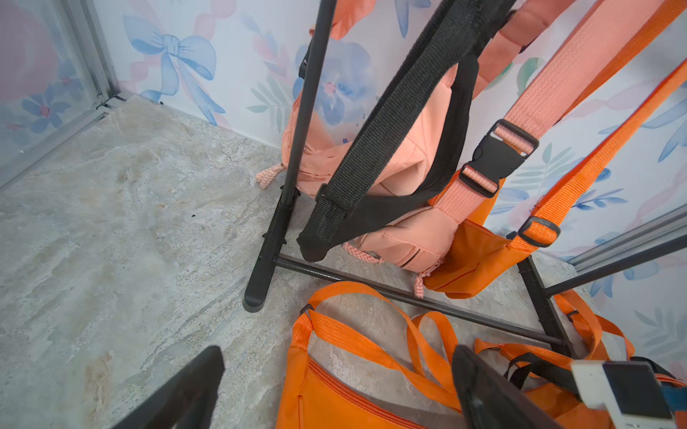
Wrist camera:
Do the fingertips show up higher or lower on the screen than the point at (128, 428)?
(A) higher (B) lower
(A) higher
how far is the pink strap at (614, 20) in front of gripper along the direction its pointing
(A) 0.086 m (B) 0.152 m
(B) 0.152 m
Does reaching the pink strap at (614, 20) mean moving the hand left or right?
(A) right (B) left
(A) right
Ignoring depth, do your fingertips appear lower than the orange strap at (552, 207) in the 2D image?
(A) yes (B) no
(A) yes
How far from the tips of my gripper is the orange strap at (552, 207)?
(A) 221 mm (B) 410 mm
(A) 221 mm
